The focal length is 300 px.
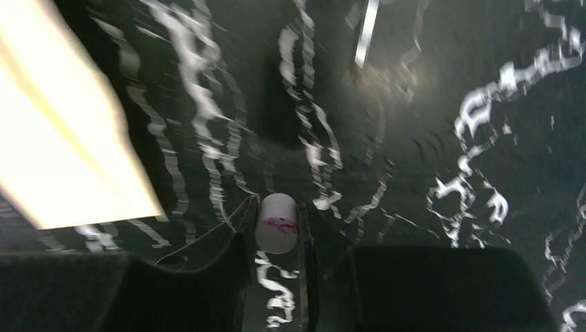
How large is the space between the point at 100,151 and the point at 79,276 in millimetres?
177

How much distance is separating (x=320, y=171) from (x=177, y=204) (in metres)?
0.11

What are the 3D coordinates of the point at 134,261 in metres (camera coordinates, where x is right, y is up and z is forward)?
(-0.021, -0.012, 0.039)

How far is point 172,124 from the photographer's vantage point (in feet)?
0.61

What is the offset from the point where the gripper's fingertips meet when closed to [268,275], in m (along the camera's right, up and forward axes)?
(-0.014, -0.075, 0.110)

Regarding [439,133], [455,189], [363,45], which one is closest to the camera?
[363,45]

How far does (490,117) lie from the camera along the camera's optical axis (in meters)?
0.17

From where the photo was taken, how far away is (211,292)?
0.06m

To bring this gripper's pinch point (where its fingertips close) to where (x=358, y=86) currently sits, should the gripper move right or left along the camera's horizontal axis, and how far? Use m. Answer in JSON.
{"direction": "right", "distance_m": 0.043}

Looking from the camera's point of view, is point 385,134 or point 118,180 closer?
point 385,134

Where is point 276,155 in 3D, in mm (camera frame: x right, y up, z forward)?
(-11, 9, 191)

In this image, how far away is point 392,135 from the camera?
0.18 m

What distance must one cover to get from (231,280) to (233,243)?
0.01 meters

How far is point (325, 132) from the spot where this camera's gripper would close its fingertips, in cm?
5.6

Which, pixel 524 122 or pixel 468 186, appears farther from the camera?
pixel 468 186

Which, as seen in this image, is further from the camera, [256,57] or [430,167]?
[430,167]

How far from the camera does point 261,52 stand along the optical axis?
156 millimetres

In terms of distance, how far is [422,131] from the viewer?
0.568ft

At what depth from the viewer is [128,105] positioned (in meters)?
0.18

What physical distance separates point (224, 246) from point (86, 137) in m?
0.14

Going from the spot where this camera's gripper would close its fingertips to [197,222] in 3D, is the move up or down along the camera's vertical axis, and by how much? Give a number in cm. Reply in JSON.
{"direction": "down", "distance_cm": 2.3}

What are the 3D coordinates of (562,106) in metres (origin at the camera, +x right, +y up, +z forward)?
(0.143, 0.034, 0.158)

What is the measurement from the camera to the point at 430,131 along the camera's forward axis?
17.3 cm

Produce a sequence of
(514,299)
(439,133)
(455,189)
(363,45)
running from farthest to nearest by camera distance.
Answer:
(455,189) → (439,133) → (363,45) → (514,299)

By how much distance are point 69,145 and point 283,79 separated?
0.14m

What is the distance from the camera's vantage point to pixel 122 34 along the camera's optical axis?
0.16 m

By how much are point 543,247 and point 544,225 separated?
23 millimetres
